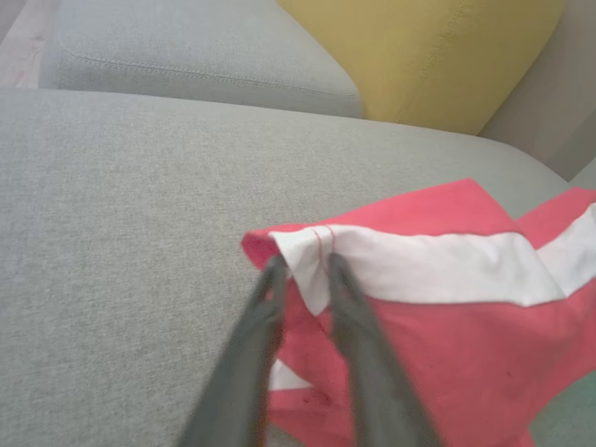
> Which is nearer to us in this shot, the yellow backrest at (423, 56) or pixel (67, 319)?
In the comparison between the yellow backrest at (423, 56) and pixel (67, 319), the closer to the camera is pixel (67, 319).
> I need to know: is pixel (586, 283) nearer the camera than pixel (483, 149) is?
Yes.
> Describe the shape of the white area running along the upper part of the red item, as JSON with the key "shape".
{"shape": "long strip"}
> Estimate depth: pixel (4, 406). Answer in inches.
Measured from the camera, pixel (4, 406) is 4.4 inches away.
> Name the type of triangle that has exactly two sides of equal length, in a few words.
An isosceles triangle
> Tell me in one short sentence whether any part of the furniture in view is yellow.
Yes, there is a yellow cushioned part at the top of the view.
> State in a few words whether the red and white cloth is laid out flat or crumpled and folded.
Crumpled and folded
